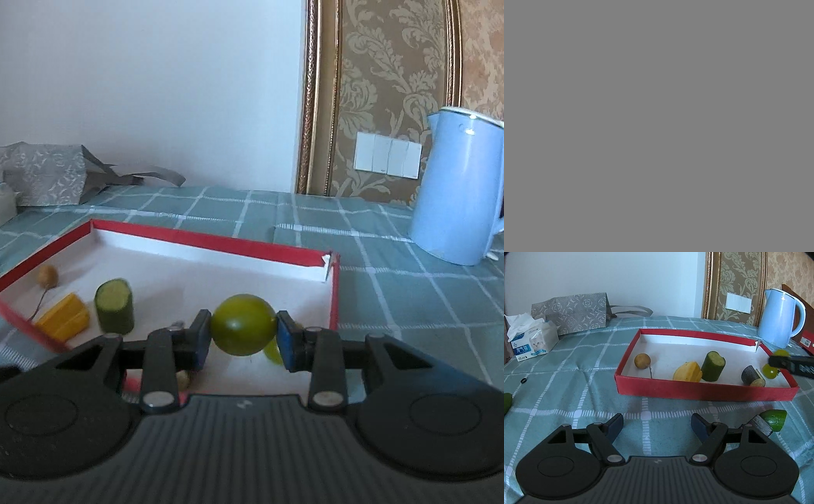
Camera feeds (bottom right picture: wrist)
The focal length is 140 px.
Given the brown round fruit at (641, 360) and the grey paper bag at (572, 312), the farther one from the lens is the grey paper bag.
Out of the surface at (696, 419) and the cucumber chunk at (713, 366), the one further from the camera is the cucumber chunk at (713, 366).
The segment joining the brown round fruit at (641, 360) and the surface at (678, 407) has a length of 98mm.
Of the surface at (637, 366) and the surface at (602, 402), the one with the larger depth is the surface at (637, 366).
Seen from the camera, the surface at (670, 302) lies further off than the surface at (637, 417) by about 499mm.
